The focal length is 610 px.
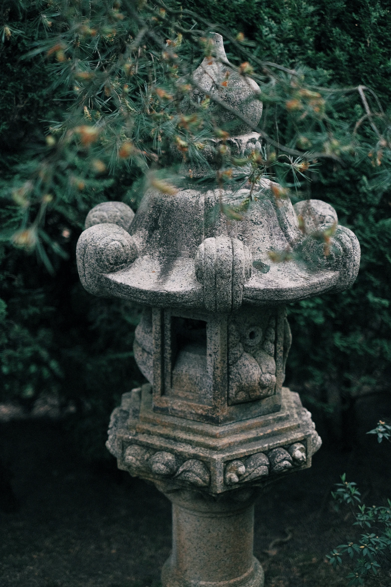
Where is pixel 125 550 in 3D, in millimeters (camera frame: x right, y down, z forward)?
(-506, 1871, 4422)

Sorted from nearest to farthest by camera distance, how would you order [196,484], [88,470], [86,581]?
1. [196,484]
2. [86,581]
3. [88,470]

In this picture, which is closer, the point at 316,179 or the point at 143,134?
the point at 143,134

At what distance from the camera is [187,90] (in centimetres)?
229

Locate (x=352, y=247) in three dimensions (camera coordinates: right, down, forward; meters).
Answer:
(0.70, -0.21, 2.71)

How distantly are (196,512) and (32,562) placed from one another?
67.2 inches

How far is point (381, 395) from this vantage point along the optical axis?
5.59 metres

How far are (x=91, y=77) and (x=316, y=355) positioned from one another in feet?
10.3

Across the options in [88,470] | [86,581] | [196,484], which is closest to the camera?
[196,484]

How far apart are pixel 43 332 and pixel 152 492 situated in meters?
1.72

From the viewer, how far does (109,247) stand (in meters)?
2.75

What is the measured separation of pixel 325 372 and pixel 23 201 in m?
3.49

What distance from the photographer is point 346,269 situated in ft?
8.98

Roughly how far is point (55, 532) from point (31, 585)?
57 cm

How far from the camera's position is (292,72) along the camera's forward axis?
2.23 metres

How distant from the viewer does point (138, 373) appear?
4.75m

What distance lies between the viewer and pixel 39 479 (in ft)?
16.9

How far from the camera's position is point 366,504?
4695mm

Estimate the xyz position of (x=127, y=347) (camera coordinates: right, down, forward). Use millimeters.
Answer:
(-531, 420, 4723)

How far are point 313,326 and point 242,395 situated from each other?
1.84 meters

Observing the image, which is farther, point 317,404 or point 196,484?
point 317,404

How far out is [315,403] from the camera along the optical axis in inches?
187

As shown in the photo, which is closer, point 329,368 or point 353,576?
point 353,576
